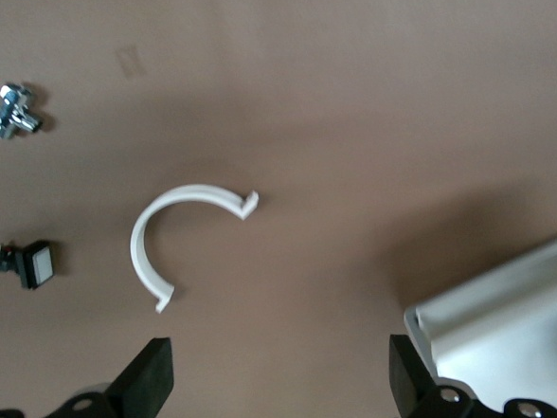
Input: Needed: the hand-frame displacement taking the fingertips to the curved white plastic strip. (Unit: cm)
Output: 6.6 cm to the left, 3.6 cm up, 26.6 cm forward.
